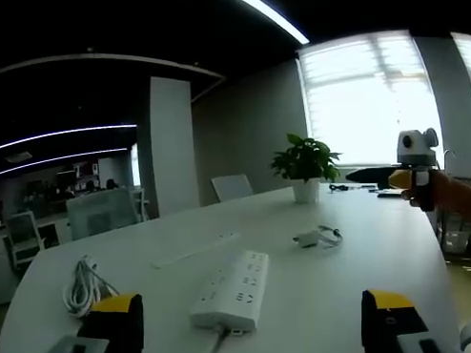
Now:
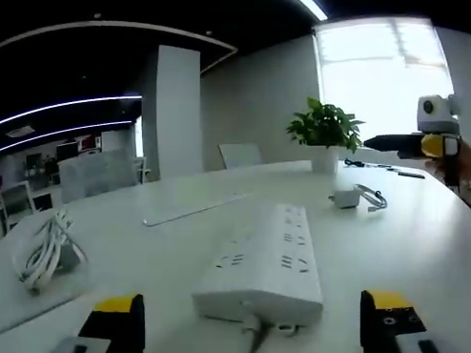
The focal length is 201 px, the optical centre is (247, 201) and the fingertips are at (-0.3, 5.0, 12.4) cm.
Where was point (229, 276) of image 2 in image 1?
[207, 304]
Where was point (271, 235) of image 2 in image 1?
[235, 278]
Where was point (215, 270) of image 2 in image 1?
[200, 301]
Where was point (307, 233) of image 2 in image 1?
[262, 274]
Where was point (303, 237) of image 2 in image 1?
[256, 279]
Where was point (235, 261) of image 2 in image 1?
[212, 296]
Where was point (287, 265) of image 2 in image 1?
[239, 299]
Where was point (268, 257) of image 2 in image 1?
[229, 294]
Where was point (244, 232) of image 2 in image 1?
[219, 275]
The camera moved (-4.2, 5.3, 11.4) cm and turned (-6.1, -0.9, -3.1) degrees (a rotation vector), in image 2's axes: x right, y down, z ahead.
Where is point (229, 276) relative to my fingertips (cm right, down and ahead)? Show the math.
In image 1: (207, 304)
Lens distortion: too large to triangulate
Estimated depth ≈ 13.2 cm
Right of the camera ≈ -1.2 cm
Down from the camera ≈ 5.1 cm
Offset = (right, down, depth) - fingertips = (-1.2, 5.1, 13.2) - (-0.3, 5.0, 12.4) = (-0.9, 0.1, 0.8) cm
Is that point where the fingertips would close? maybe
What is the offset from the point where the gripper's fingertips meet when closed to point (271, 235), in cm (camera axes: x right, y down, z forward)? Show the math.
In image 1: (235, 278)
Lens distortion: small
With the camera's turn undone = (235, 278) rotated by (6.1, 0.9, 3.1) degrees = (235, 254)
Shift in x = 235 - 271 = -36 px
Pixels from centre = 235 - 247 = -12 px
Depth = (focal length · move right - pixels from centre · move ahead) / shift = (201 · (-4.2) - (-12) · 11.4) / (-36) = (-844.2 - (-136.8)) / (-36) = -707.4 / (-36) = 19.6 cm
Right of the camera = (x - centre x) · depth / focal length = (271 - 247) · 19.6 / 201 = 2.3 cm
Down from the camera = (y - centre y) · depth / focal length = (235 - 201) · 19.6 / 201 = 3.3 cm
Offset = (right, down, depth) - fingertips = (2.3, 3.3, 19.6) - (-0.3, 5.0, 12.4) = (2.6, -1.7, 7.2) cm
Is that point where the fingertips would close? no
